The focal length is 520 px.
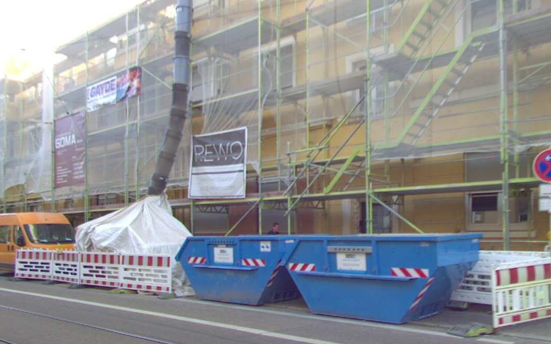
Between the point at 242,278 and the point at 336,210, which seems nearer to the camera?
the point at 242,278

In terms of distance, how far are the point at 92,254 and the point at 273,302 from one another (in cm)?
651

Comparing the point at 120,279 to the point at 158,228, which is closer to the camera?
the point at 120,279

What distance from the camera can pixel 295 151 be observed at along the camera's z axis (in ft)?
44.7

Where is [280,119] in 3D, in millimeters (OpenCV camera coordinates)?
(160, -1459, 15129)

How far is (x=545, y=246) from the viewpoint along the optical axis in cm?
1090

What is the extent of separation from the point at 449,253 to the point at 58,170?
19.3 metres

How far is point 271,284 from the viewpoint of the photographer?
36.2 ft

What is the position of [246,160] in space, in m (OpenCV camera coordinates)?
(-0.81, -0.30, 15.05)

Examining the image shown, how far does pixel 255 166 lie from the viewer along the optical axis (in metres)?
17.4

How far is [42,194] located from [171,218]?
38.1 ft

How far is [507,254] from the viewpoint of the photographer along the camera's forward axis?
31.5 feet

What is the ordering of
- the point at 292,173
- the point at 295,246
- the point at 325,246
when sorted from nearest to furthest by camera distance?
the point at 325,246
the point at 295,246
the point at 292,173

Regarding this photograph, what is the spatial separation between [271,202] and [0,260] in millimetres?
11856

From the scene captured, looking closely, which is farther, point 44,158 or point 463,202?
point 44,158

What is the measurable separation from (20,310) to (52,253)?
676 centimetres

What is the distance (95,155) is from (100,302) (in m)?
14.3

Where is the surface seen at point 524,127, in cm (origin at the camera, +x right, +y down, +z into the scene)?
(539, -94, 1113)

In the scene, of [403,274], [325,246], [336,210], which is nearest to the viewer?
[403,274]

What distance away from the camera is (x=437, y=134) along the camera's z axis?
1292 cm

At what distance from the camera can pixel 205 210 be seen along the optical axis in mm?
19195

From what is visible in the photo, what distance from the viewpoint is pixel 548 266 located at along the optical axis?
828cm

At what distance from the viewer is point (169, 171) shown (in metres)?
16.2
